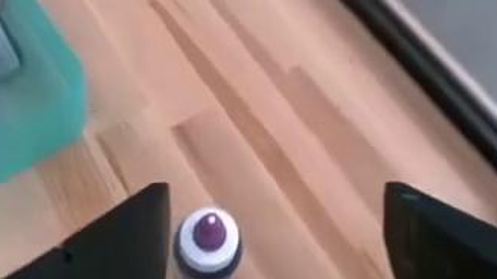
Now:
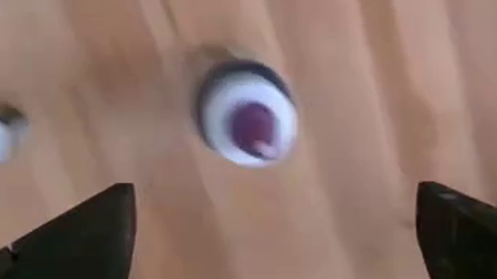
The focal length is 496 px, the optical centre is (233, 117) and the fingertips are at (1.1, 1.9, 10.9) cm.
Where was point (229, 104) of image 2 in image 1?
[192, 220]
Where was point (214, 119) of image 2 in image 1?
[185, 236]
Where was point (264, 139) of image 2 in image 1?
[220, 235]
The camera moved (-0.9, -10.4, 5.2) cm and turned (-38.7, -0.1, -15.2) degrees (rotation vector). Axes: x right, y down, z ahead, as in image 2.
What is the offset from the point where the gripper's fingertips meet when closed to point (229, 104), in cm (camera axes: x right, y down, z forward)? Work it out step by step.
Same point in image 1: (192, 220)
Lens distortion: small
Corrected for the turn = (192, 220) rotated by (38.7, 0.1, 15.2) degrees = (209, -148)
Disparity in y = -148 - 104 = -252 px
Pixels from centre = -148 - 117 = -265 px
Depth = (focal length * move down - pixels from centre * move ahead) / disparity = (496 * (-10.4) - (-265) * 5.2) / (-252) = (-5158.4 - (-1378)) / (-252) = -3780.4 / (-252) = 15.0 cm
Right of the camera = (x - centre x) * depth / focal length = (229 - 233) * 15.0 / 496 = -0.1 cm
Down from the camera = (y - centre y) * depth / focal length = (104 - 117) * 15.0 / 496 = -0.4 cm
Offset = (right, down, depth) - fingertips = (-0.1, -0.4, 15.0) - (1.1, 1.9, 10.9) = (-1.2, -2.3, 4.1) cm
Between the fingers? no
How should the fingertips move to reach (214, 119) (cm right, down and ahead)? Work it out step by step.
Same point in image 1: (185, 236)
Lens distortion: small
Corrected for the turn = (185, 236) rotated by (38.7, 0.1, 15.2) degrees = (198, -131)
Disparity in y = -131 - 119 = -250 px
Pixels from centre = -131 - 117 = -248 px
Depth = (focal length * move down - pixels from centre * move ahead) / disparity = (496 * (-10.4) - (-248) * 5.2) / (-250) = (-5158.4 - (-1289.6)) / (-250) = -3868.8 / (-250) = 15.5 cm
Right of the camera = (x - centre x) * depth / focal length = (214 - 233) * 15.5 / 496 = -0.6 cm
Down from the camera = (y - centre y) * depth / focal length = (119 - 117) * 15.5 / 496 = 0.1 cm
Offset = (right, down, depth) - fingertips = (-0.6, 0.1, 15.5) - (1.1, 1.9, 10.9) = (-1.7, -1.8, 4.6) cm
Between the fingers? no
